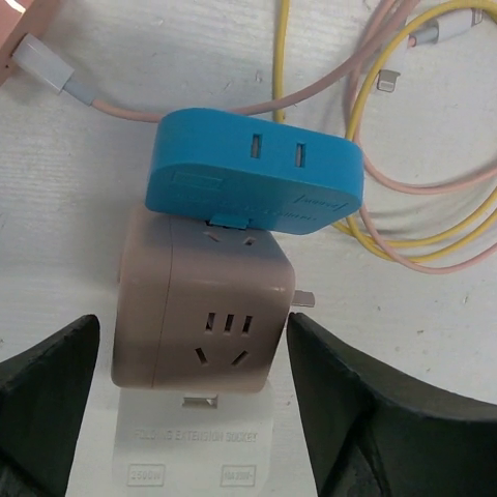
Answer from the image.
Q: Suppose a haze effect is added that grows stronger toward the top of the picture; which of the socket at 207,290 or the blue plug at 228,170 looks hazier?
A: the blue plug
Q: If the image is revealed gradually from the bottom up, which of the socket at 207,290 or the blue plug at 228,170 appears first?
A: the socket
